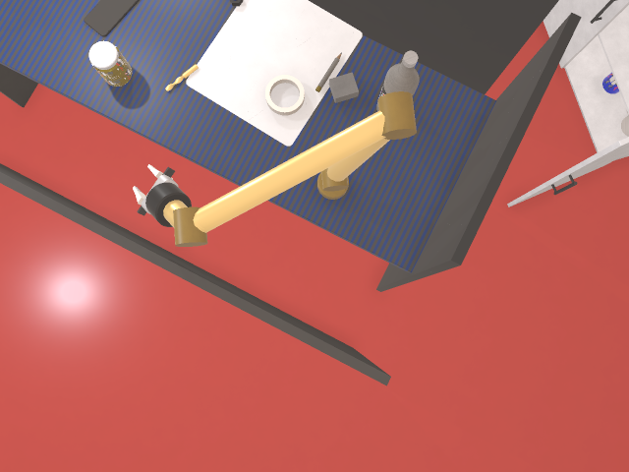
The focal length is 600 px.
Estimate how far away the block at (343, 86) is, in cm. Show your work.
True size ~ 6.5 cm
Endpoints: (331, 91), (355, 83)
Size in pixels = sqrt((355 - 331)**2 + (91 - 83)**2) = 25 px
Depth = focal length * true size / size in pixels = 600 * 6.5 / 25 = 156.0 cm
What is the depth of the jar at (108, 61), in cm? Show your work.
True size ~ 12.0 cm
Endpoints: (93, 44), (127, 82)
Size in pixels = sqrt((127 - 93)**2 + (82 - 44)**2) = 51 px
Depth = focal length * true size / size in pixels = 600 * 12.0 / 51 = 141.2 cm
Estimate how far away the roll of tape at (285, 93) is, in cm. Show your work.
True size ~ 10.3 cm
Endpoints: (285, 75), (285, 114)
Size in pixels = 114 - 75 = 39 px
Depth = focal length * true size / size in pixels = 600 * 10.3 / 39 = 158.5 cm
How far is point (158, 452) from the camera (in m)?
2.178
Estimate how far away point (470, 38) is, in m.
1.872
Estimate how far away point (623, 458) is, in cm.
218.7
